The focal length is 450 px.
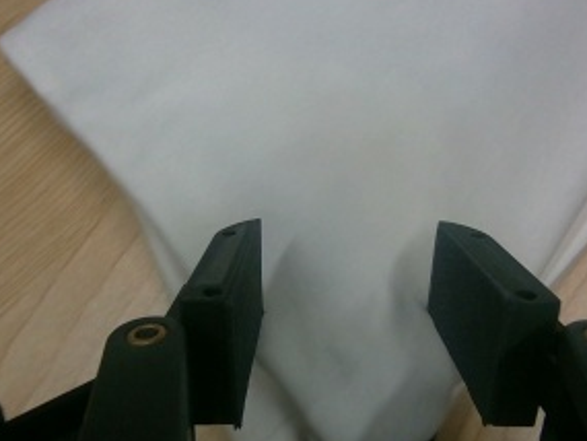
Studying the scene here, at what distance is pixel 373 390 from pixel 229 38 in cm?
11.6

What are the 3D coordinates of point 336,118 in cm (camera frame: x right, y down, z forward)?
(1.2, -2.7, 11.9)

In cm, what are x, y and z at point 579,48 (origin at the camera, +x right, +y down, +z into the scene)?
(8.5, -5.1, 12.9)

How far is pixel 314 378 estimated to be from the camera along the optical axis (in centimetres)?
9.1

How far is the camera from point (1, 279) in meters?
0.13

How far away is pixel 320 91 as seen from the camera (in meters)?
0.12

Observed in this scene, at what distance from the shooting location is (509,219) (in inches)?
3.84

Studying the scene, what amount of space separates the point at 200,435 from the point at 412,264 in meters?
0.07

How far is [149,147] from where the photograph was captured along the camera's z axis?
0.14 metres

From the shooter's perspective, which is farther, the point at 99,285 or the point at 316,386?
the point at 99,285

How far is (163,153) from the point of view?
13.5cm

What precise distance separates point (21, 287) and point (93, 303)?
0.02 meters

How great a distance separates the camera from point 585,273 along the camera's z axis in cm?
10.8

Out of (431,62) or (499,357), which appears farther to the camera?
(431,62)

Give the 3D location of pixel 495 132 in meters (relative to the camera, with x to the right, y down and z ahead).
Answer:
(0.049, -0.021, 0.107)

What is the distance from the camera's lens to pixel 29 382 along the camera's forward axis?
0.12 meters

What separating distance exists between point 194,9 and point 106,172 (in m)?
0.06

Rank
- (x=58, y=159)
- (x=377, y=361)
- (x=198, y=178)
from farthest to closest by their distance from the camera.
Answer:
1. (x=58, y=159)
2. (x=198, y=178)
3. (x=377, y=361)

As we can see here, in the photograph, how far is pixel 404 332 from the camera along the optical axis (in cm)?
9.1

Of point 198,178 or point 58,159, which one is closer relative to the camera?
point 198,178

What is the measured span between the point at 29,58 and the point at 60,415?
0.14 metres

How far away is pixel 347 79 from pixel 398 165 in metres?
0.03

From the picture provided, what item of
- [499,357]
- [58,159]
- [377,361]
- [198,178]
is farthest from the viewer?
[58,159]
